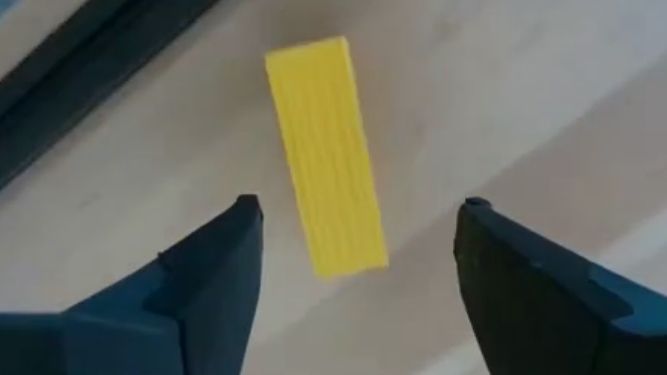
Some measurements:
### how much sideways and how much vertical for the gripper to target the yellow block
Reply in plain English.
Move 0.7 cm left and 0.2 cm up.

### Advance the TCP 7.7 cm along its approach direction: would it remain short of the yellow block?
no

